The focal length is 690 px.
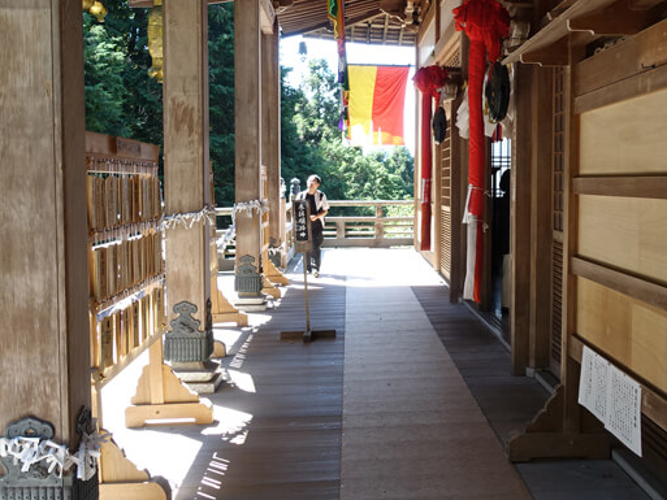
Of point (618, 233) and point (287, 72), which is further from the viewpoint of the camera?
point (287, 72)

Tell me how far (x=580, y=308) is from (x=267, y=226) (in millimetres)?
6707

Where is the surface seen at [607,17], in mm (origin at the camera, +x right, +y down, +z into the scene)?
(976, -830, 2344)

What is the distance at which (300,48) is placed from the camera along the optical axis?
14.3m

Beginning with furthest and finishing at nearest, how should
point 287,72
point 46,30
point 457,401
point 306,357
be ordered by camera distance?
point 287,72
point 306,357
point 457,401
point 46,30

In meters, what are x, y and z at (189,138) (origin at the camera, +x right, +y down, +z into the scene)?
(-0.90, -0.71, 4.44)

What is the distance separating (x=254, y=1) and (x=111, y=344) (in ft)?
16.7

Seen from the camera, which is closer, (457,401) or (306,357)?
(457,401)

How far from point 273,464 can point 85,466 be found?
118 cm

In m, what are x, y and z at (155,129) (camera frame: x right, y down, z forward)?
(-5.05, -3.48, 20.29)

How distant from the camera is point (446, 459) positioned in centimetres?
341

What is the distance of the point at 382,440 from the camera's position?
370 centimetres

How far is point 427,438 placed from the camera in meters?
3.70

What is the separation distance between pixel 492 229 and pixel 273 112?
415cm

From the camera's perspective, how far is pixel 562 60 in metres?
3.02

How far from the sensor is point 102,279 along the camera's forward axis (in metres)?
2.81

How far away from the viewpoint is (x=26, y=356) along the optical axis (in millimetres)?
2408

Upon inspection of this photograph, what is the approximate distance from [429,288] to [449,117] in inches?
88.6

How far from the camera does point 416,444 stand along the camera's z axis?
11.9ft

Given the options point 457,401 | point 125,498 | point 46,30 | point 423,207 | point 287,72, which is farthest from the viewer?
point 287,72

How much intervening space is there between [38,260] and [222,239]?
4833 mm

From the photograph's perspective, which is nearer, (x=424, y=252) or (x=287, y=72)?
(x=424, y=252)

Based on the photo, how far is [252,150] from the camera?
24.0 ft
